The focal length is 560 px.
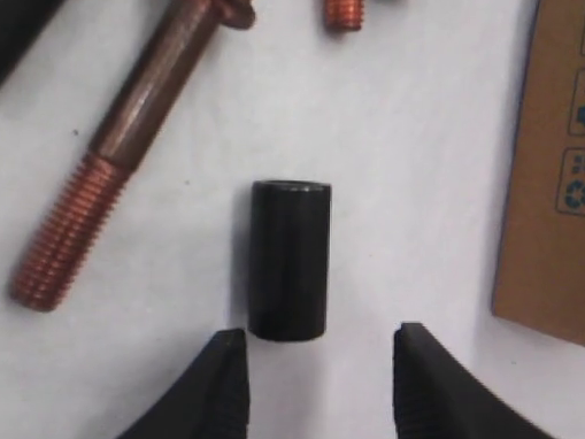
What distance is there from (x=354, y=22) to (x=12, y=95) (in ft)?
0.24

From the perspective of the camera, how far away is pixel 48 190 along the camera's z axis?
109 mm

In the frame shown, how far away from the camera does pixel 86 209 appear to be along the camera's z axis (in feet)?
0.34

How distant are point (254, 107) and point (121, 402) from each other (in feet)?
0.23

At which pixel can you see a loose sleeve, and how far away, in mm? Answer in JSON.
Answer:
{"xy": [290, 257], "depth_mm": 121}

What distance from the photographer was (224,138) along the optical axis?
0.411 feet

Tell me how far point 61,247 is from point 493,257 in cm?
12.6

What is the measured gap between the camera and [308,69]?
5.24 inches

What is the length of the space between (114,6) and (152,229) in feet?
0.14

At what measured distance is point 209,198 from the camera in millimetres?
125

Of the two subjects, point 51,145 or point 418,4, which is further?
point 418,4

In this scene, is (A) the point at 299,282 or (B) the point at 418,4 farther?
(B) the point at 418,4

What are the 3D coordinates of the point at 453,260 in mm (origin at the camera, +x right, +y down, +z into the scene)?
(48, 12, 165)

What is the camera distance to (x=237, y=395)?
11.2cm

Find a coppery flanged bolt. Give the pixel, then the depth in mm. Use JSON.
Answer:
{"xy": [132, 136], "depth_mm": 105}

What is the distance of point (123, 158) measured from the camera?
10.5 centimetres

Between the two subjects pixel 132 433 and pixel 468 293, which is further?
pixel 468 293

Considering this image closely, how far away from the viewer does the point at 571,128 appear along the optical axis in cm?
15.5

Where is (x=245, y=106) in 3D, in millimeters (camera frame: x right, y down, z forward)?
(-10, -25, 127)
